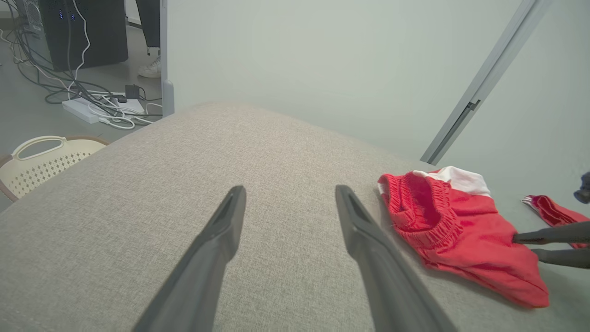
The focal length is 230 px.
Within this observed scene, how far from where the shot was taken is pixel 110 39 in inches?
57.38

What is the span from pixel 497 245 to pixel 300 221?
0.671 ft

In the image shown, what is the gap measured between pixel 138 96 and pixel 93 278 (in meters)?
1.301

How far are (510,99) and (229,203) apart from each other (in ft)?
2.989

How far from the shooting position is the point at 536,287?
207 mm

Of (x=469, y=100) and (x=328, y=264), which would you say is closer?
(x=328, y=264)

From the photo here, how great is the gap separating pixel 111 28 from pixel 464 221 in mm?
2102

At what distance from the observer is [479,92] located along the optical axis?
2.179ft

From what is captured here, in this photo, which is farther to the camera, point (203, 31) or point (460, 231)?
point (203, 31)

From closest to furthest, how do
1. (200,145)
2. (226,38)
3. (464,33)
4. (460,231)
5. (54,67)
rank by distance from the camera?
(460,231), (200,145), (464,33), (226,38), (54,67)

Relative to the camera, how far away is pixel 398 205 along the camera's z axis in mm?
259

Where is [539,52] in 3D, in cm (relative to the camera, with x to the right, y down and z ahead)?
(67.8, -34.5, 58.2)

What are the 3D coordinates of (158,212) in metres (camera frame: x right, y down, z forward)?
(-0.130, 0.034, 0.214)

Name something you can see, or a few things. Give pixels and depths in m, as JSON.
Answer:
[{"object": "garment", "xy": [456, 231], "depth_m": 0.223}]

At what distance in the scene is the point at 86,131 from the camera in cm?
89.0

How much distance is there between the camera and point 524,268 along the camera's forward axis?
207 mm

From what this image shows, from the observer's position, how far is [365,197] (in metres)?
0.302

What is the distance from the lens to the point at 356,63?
0.678 metres
